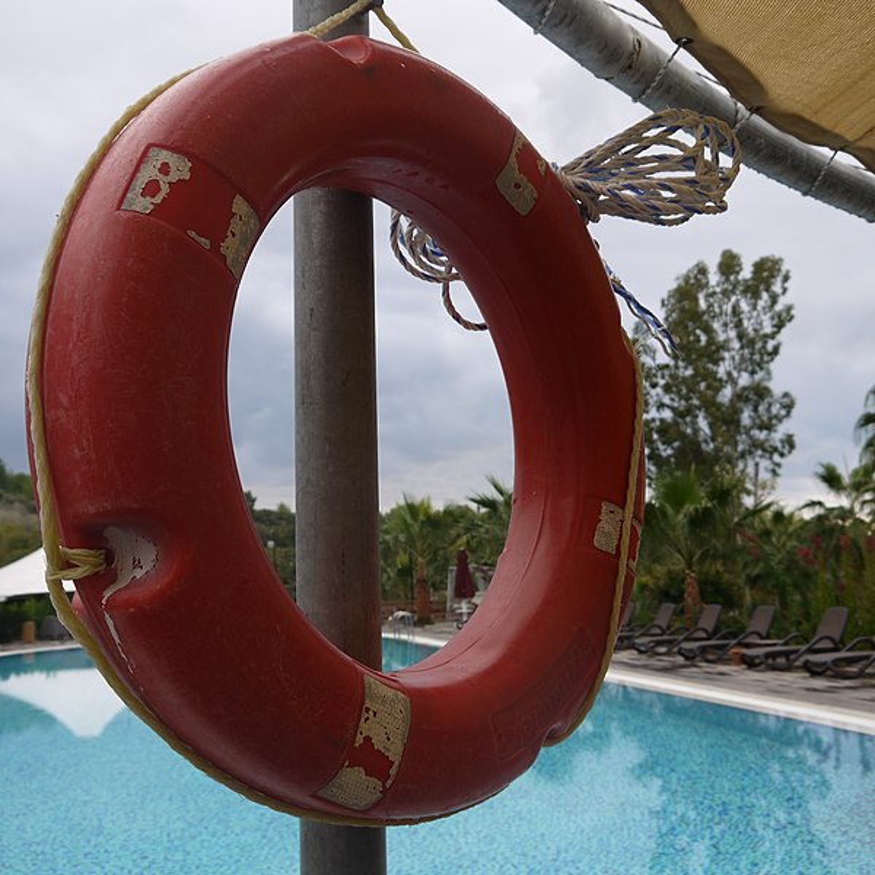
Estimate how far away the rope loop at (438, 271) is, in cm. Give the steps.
Edge pixels: (389, 225), (487, 326)
Real size ≈ 28.0 cm
Apparent size = √((487 - 389)² + (326 - 225)²) = 141 px
Focal length ≈ 920 px
Distance = focal length × real size / apparent size = 920 × 28.0 / 141 = 182.7 cm
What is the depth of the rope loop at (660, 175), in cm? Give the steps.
Edge pixels: (568, 190), (738, 142)
Real size ≈ 31.9 cm
Apparent size = √((738 - 568)² + (190 - 142)²) = 177 px
Distance = focal length × real size / apparent size = 920 × 31.9 / 177 = 165.8 cm
